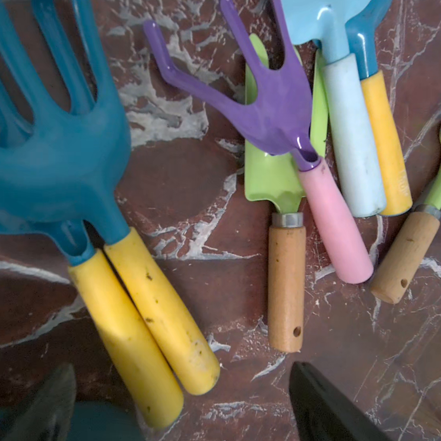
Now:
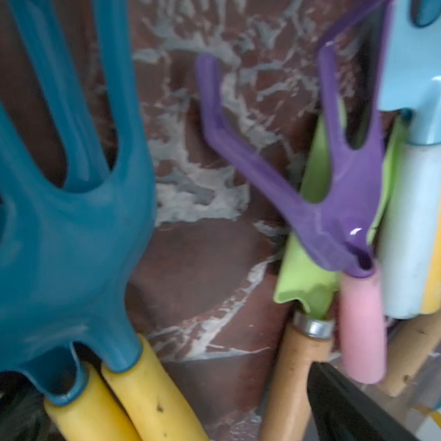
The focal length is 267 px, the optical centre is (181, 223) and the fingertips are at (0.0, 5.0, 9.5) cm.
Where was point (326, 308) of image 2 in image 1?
[296, 209]
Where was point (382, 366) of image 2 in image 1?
[365, 260]
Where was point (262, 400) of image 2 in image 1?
[267, 309]
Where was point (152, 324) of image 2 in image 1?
[154, 223]
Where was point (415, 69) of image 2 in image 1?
[304, 6]
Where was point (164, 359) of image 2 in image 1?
[169, 255]
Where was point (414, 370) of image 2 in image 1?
[411, 275]
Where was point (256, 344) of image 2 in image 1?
[246, 250]
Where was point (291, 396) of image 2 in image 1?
[282, 284]
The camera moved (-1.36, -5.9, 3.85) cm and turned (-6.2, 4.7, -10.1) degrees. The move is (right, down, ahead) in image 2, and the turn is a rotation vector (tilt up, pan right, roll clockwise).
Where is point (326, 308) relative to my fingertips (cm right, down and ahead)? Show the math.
Match in image 1: (296, 209)
Lens distortion: small
Without the rotation = (296, 209) rotated by (6.2, -4.7, 10.1) degrees = (275, 199)
Shift in y = 199 - 308 = -109 px
Pixels from centre = 199 - 223 = -24 px
Depth = (focal length * move down - pixels from centre * move ahead) / shift = (267 * (-5.9) - (-24) * 3.85) / (-109) = (-1575.3 - (-92.4)) / (-109) = -1482.9 / (-109) = 13.6 cm
Right of the camera ≈ 7.4 cm
Down from the camera ≈ 4.1 cm
From the fingertips = (right, down, depth) - fingertips = (7.4, 4.1, 13.6) - (0.0, 5.0, 9.5) = (7.4, -0.9, 4.1) cm
If I closed now, would that point be between the fingertips? no
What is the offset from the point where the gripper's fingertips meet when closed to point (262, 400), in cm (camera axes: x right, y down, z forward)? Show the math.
Match in image 1: (267, 309)
Lens distortion: small
Without the rotation = (267, 309) rotated by (6.2, -4.7, 10.1) degrees = (228, 288)
Shift in y = 288 - 400 = -112 px
Pixels from centre = 288 - 223 = 65 px
Depth = (focal length * move down - pixels from centre * move ahead) / shift = (267 * (-5.9) - 65 * 3.85) / (-112) = (-1575.3 - 250.25) / (-112) = -1825.55 / (-112) = 16.3 cm
Right of the camera ≈ 5.0 cm
Down from the camera ≈ 10.1 cm
From the fingertips = (right, down, depth) - fingertips = (5.0, 10.1, 16.3) - (0.0, 5.0, 9.5) = (5.0, 5.1, 6.8) cm
If I closed now, would that point be between the fingertips? no
